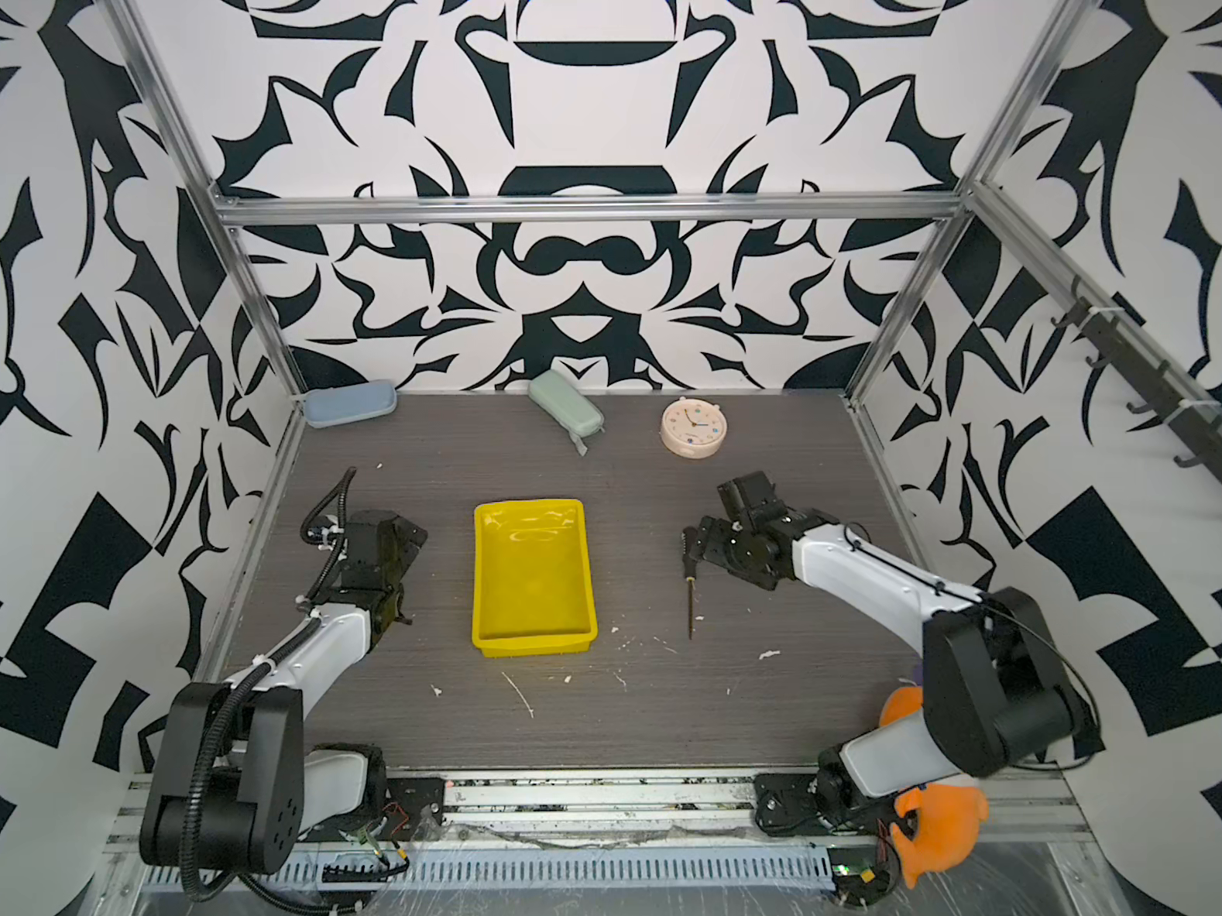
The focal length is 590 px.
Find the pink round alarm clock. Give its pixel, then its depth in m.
(692, 428), 1.142 m
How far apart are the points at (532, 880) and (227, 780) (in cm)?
44.3
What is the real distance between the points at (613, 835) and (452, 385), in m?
0.878
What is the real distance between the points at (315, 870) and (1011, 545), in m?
1.041
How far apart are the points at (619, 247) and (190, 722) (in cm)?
101.6
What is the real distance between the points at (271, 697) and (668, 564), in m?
0.678
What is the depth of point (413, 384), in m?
1.266
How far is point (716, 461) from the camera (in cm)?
113.0
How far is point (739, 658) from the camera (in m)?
0.884
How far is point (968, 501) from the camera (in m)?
0.946
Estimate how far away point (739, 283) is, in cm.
109.1
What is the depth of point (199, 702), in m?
0.443
